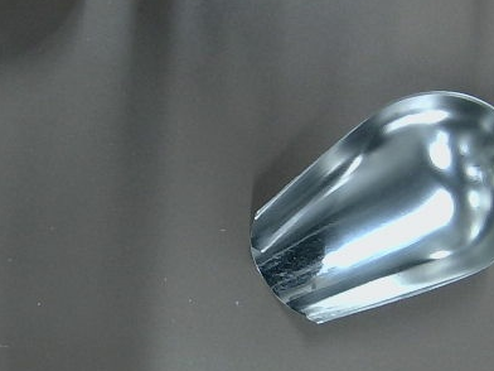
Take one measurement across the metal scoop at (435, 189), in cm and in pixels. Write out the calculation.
Physical size: about 9.7 cm
Edges: (403, 99), (466, 277)
Size in the image = sqrt((466 - 403)^2 + (277 - 99)^2) = 189 px
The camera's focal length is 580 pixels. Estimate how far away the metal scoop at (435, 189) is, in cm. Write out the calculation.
Depth = focal length * physical size / size in the image = 580 * 9.7 / 189 = 29.8 cm
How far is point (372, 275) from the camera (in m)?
0.315
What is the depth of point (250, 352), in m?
0.334
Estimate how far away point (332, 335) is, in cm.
33.3
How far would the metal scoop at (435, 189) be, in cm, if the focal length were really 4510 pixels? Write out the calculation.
Depth = focal length * physical size / size in the image = 4510 * 9.7 / 189 = 231.5 cm
